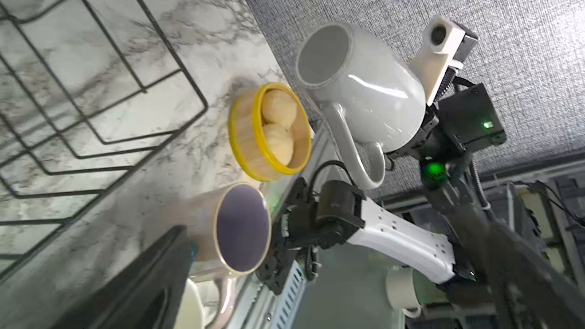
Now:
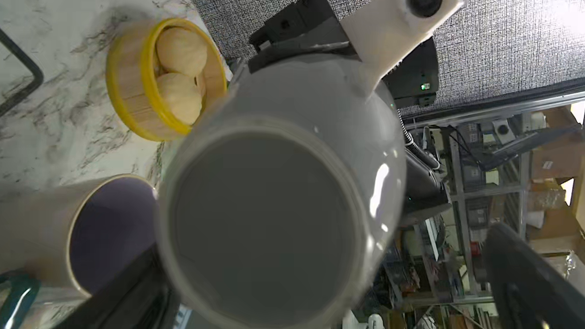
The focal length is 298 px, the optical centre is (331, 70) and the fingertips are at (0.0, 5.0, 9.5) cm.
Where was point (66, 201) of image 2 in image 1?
[212, 195]
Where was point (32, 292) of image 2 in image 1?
[193, 256]
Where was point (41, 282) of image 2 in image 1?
[197, 253]
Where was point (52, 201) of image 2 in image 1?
[201, 200]
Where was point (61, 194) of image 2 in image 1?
[207, 195]
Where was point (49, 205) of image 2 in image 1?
[200, 199]
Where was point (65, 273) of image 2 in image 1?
[214, 249]
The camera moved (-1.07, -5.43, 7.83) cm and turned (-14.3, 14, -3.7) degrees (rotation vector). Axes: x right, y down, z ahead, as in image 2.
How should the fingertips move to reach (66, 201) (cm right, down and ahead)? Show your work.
Same point in image 1: (212, 195)
Lens distortion: small
Corrected for the turn = (212, 195) rotated by (14.3, -14, 3.7) degrees = (123, 114)
Disparity in y = 114 − 201 = -87 px
Pixels from centre = 114 − 70 = 44 px
Depth = (focal length × move down − pixels from centre × move ahead) ÷ disparity = (298 × (-5.43) − 44 × 7.83) ÷ (-87) = (-1618.14 − 344.52) ÷ (-87) = -1962.66 ÷ (-87) = 22.6 cm
Right of the camera ≈ -20.2 cm
Down from the camera ≈ 9.3 cm
Offset = (right, down, depth) − fingertips = (-20.2, 9.3, 22.6) − (0.0, 5.0, 9.5) = (-20.2, 4.3, 13.1) cm
Between the fingers? no
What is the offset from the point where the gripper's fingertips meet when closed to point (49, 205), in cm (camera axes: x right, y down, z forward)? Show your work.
Same point in image 1: (200, 199)
Lens distortion: small
Corrected for the turn = (200, 199) rotated by (14.3, -14, 3.7) degrees = (108, 119)
Disparity in y = 119 − 205 = -86 px
Pixels from centre = 119 − 70 = 49 px
Depth = (focal length × move down − pixels from centre × move ahead) ÷ disparity = (298 × (-5.43) − 49 × 7.83) ÷ (-86) = (-1618.14 − 383.67) ÷ (-86) = -2001.81 ÷ (-86) = 23.3 cm
Right of the camera ≈ -22.3 cm
Down from the camera ≈ 9.9 cm
Offset = (right, down, depth) − fingertips = (-22.3, 9.9, 23.3) − (0.0, 5.0, 9.5) = (-22.3, 4.9, 13.8) cm
Between the fingers? no
